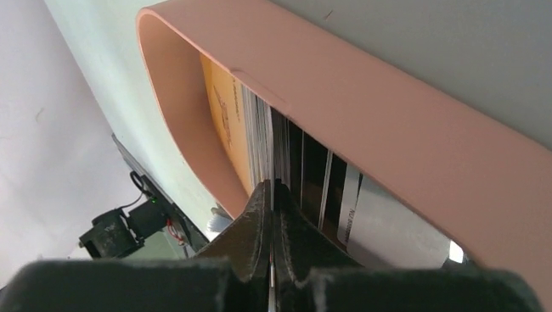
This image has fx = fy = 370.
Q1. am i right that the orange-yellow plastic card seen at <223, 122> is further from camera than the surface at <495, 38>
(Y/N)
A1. Y

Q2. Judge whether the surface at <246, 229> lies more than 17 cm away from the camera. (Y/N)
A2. N

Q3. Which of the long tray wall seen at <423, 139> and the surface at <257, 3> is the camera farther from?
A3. The surface at <257, 3> is the farther one.

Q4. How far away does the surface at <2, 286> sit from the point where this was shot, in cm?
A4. The depth is 89 cm.

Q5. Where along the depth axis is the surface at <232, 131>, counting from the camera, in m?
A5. I'd say 0.18 m.

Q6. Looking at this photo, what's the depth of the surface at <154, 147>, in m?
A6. Somewhere near 0.53 m.

